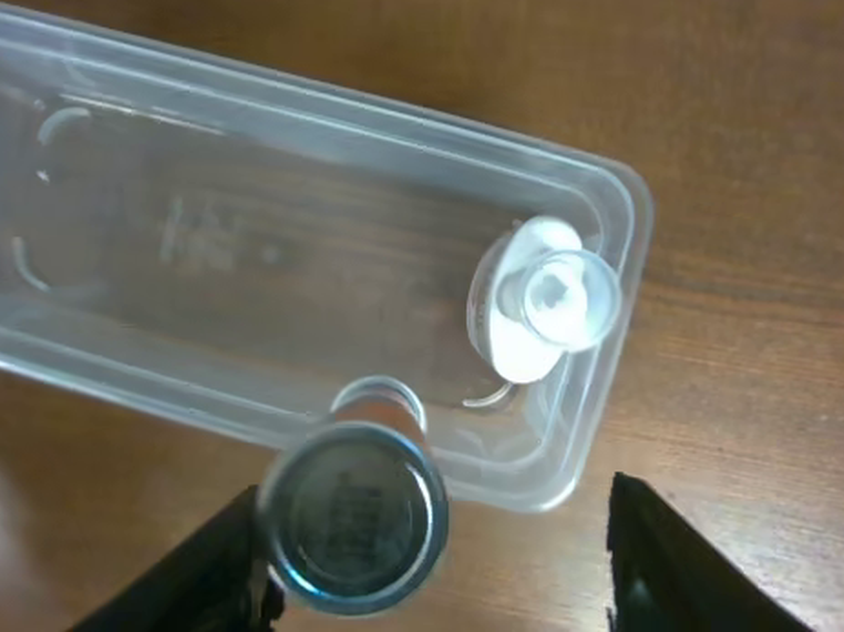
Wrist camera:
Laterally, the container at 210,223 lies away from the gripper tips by 11.4 centimeters to the left.
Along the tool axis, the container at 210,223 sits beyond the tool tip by 23.7 centimeters.
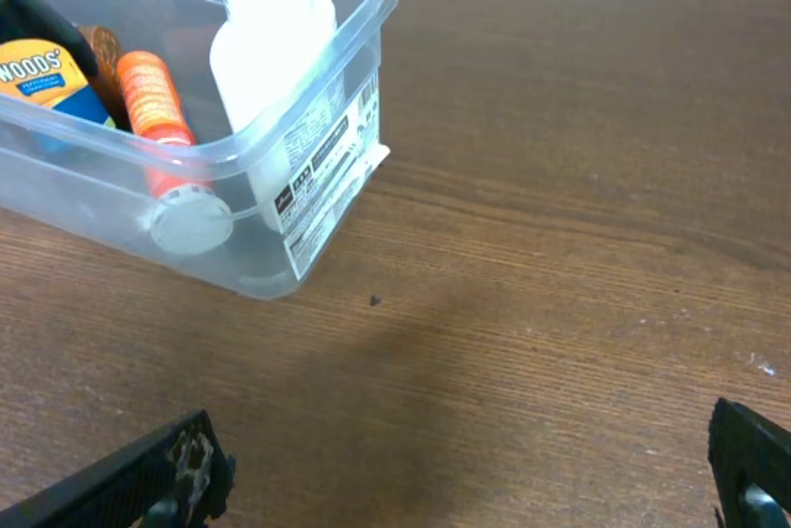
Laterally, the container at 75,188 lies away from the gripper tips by 14.6 centimeters to the left.
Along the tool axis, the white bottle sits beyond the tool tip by 11.1 centimeters.
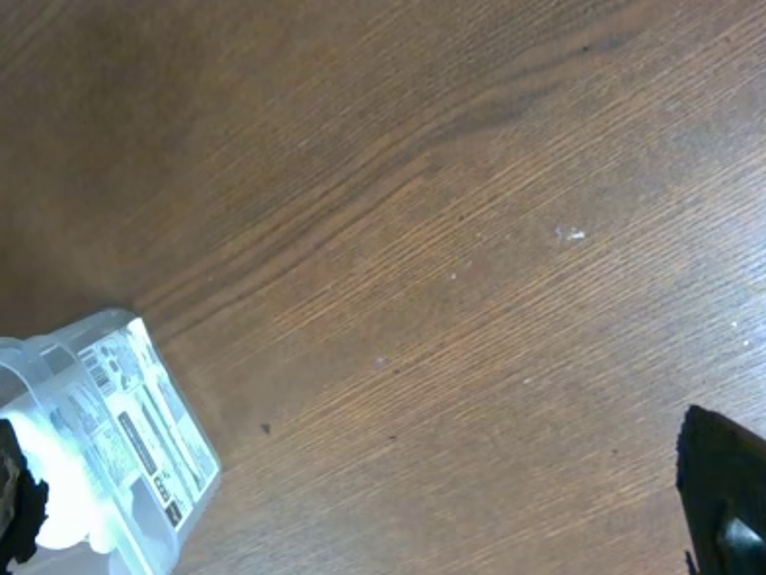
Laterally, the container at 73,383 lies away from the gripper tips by 10.7 centimeters to the left.
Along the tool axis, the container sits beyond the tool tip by 14.0 centimeters.
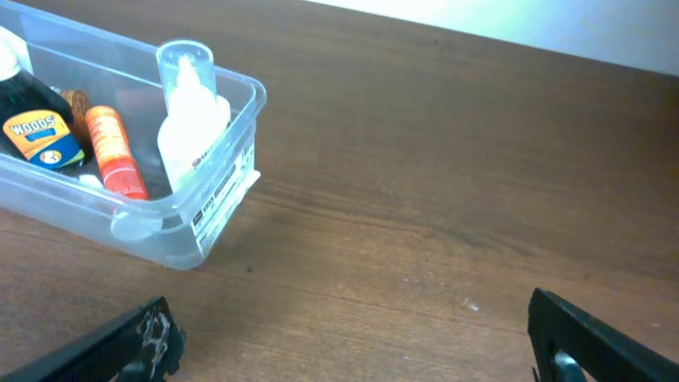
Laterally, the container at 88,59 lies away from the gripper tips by 20.8 centimeters to the left.
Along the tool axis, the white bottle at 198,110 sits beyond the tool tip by 14.4 centimeters.
